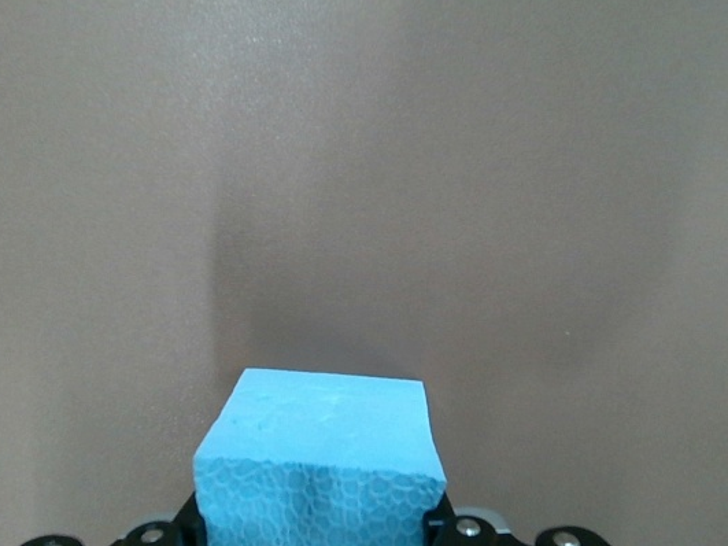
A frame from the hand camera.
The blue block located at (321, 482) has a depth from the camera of 11.8 cm.
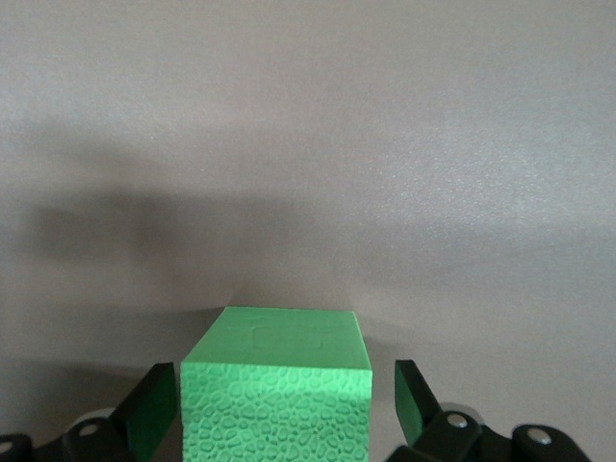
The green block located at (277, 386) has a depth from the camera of 11.3 cm.
